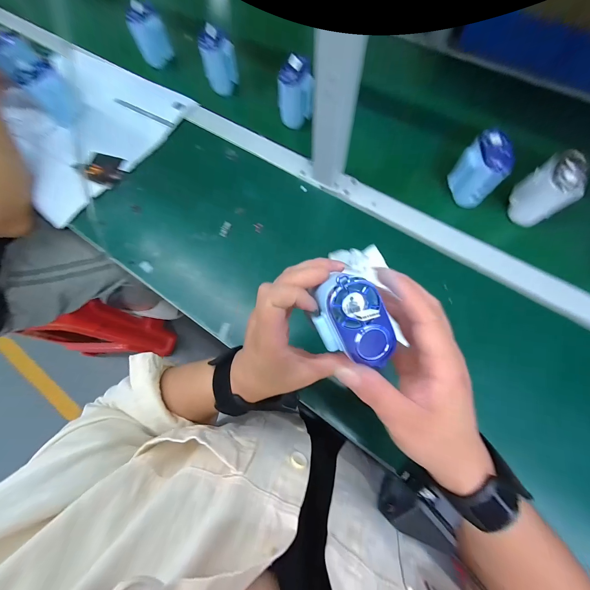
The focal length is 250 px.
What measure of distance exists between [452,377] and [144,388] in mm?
287

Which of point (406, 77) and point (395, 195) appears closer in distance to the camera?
point (406, 77)

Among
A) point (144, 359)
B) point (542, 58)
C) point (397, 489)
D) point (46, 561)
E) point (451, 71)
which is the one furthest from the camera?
point (451, 71)

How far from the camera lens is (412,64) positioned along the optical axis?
0.561 m

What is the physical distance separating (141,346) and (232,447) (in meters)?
0.990

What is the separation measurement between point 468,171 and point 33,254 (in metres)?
0.844

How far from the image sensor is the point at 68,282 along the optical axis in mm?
551

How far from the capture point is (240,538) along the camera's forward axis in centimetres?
16.3

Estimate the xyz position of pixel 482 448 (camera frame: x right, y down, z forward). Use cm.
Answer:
(13.6, 11.1, 17.9)

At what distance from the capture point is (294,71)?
407 mm

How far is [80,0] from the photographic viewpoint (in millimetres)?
894

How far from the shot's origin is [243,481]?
0.186m

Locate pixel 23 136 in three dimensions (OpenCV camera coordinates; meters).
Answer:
(-0.484, -0.282, 0.442)

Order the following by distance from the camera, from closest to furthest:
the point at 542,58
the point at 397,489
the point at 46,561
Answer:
the point at 46,561 < the point at 397,489 < the point at 542,58

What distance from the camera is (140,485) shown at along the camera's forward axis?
0.181 meters

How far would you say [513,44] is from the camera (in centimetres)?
48.3

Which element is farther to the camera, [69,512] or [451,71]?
[451,71]

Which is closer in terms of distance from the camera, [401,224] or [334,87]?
[334,87]

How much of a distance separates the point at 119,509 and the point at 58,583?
0.036m

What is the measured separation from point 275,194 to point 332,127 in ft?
0.625

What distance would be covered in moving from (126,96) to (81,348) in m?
1.025

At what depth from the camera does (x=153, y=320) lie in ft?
3.264

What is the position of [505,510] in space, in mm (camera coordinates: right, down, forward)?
(140, 143, 165)
